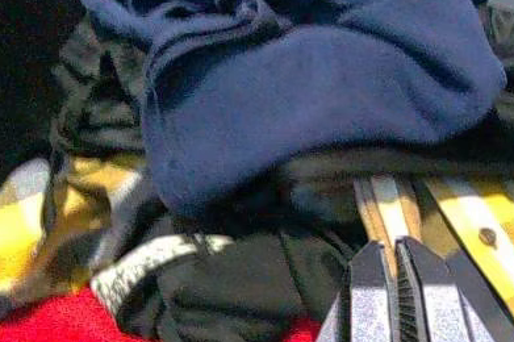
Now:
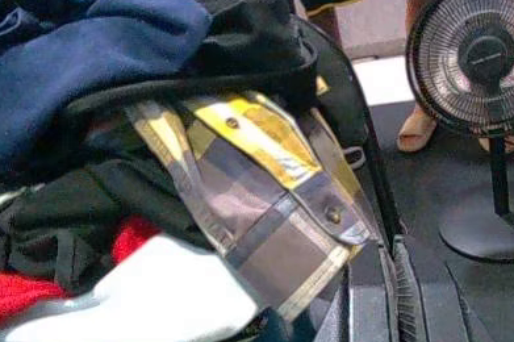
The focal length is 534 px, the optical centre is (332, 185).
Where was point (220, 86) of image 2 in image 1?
[481, 171]
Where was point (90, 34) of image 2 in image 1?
[337, 60]
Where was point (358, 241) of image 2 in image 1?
out of view
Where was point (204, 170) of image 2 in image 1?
hidden
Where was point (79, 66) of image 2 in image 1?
[315, 107]
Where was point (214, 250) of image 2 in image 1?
out of view
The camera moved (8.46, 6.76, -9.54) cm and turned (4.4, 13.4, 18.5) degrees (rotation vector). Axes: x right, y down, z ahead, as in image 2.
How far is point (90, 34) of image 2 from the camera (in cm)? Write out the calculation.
In image 1: (337, 60)
Lens distortion: small
With the camera's turn undone = (337, 60) rotated by (-4.4, -13.4, -18.5) degrees = (178, 124)
Parallax in y = 124 - 34 = 90 px
Pixels from centre = 124 - 185 = -61 px
Depth = (focal length * move down - pixels from centre * move ahead) / parallax = (534 * 6.76 - (-61) * (-9.54)) / 90 = (3609.84 - 581.94) / 90 = 3027.9 / 90 = 33.6 cm
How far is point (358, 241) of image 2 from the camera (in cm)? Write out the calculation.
In image 1: out of view, so can't triangulate
Depth by eye ≈ 32.9 cm
